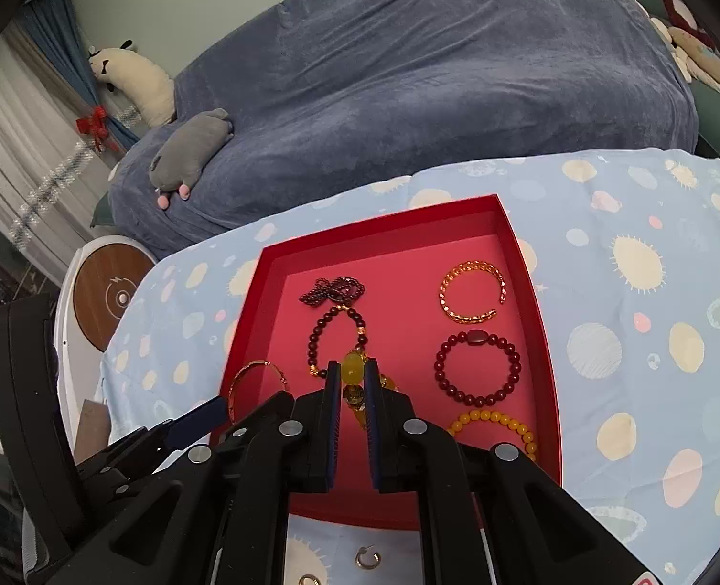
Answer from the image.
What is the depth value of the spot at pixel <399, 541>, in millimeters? approximately 146 mm
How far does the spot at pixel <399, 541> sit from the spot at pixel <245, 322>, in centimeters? approximately 22.5 cm
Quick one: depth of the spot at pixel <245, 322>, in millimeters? approximately 260 mm
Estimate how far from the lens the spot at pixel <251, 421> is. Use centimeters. approximately 12.2 cm
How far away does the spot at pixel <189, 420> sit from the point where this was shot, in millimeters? approximately 152 mm
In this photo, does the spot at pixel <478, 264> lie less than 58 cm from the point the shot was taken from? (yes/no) yes
